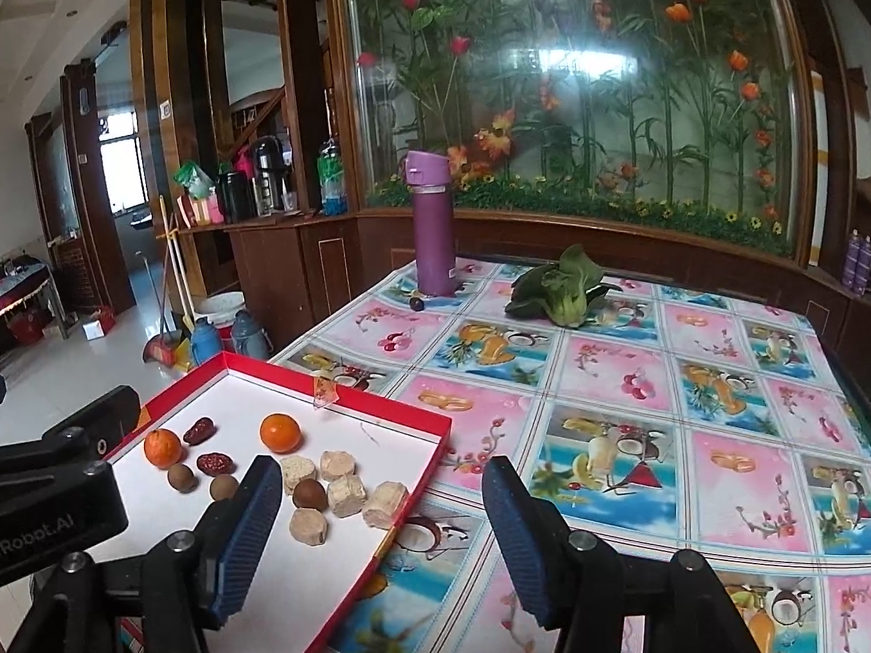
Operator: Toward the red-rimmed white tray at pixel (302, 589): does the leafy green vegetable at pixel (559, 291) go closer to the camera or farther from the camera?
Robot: Closer
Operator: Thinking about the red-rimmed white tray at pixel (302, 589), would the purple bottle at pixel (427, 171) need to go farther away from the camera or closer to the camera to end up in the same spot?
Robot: Closer
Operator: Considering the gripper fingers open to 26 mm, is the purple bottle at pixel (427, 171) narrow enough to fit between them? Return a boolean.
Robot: False
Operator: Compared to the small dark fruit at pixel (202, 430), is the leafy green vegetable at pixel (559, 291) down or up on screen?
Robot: Up
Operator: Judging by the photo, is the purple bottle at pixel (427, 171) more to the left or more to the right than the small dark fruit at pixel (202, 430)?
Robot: Right
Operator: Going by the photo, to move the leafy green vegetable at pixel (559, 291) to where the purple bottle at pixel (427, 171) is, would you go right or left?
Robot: Left
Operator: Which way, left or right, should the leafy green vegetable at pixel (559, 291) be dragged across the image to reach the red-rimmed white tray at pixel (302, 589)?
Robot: Left
